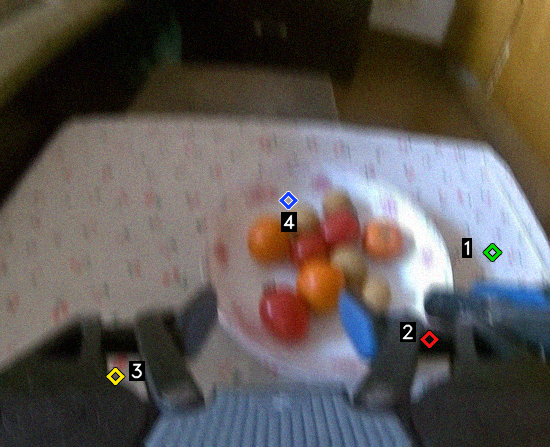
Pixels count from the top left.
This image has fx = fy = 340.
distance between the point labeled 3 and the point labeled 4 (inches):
8
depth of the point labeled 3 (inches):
7
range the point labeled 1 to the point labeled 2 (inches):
10
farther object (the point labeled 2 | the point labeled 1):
point labeled 1
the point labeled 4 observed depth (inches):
11
